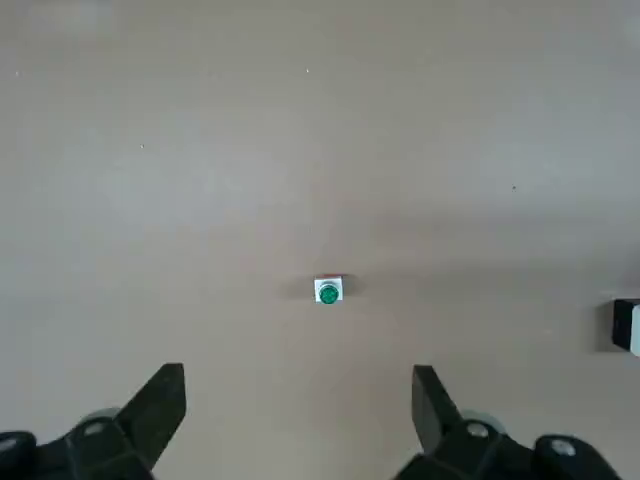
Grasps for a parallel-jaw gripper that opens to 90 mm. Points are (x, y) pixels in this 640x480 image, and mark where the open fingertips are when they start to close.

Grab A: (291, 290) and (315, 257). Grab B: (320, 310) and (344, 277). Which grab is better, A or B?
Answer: B

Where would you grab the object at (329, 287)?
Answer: [[328, 265], [330, 311]]

